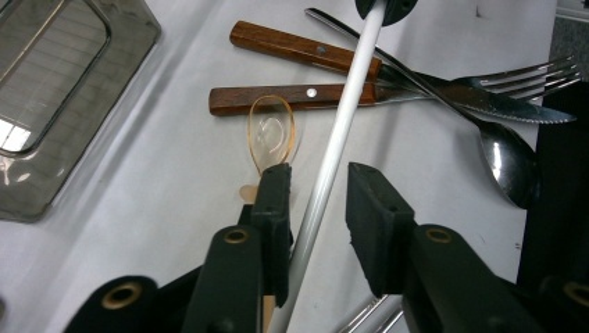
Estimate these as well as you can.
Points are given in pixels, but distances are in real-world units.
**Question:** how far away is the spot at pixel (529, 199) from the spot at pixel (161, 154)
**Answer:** 20.5 cm

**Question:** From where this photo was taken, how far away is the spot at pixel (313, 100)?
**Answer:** 17.4 cm

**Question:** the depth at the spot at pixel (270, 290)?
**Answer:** 7.4 cm

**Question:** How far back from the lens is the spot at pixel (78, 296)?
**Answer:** 15.9 cm

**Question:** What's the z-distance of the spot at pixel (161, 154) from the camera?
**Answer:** 18.2 cm

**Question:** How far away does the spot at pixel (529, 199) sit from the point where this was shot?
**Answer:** 15.4 cm

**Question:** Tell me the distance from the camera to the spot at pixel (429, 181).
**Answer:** 16.5 cm

